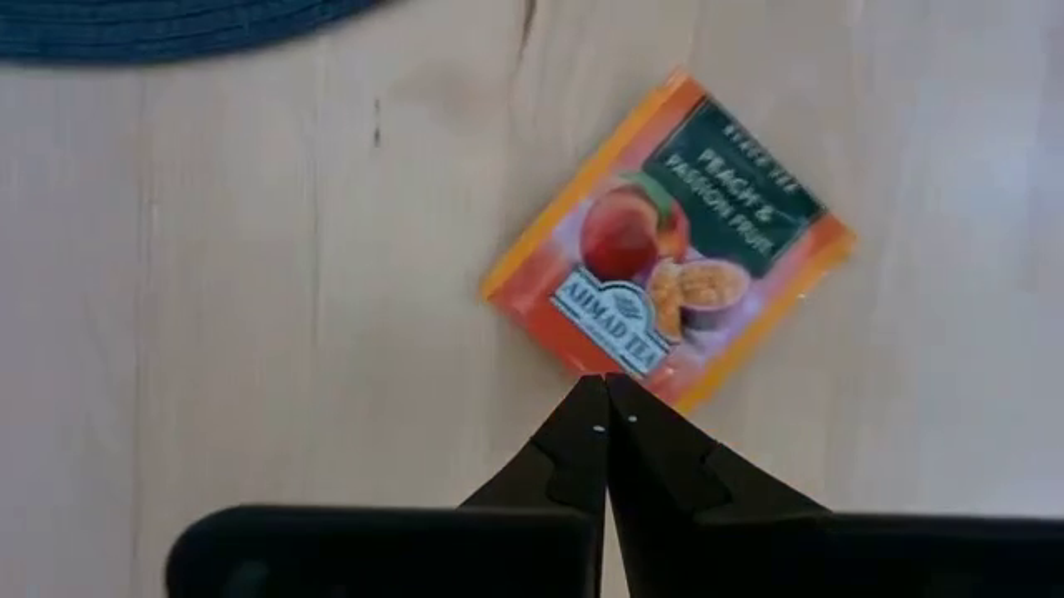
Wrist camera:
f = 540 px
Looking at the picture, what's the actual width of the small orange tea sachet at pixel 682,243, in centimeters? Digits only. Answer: 7.5
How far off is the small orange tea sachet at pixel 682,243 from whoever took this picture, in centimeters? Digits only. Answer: 14.1
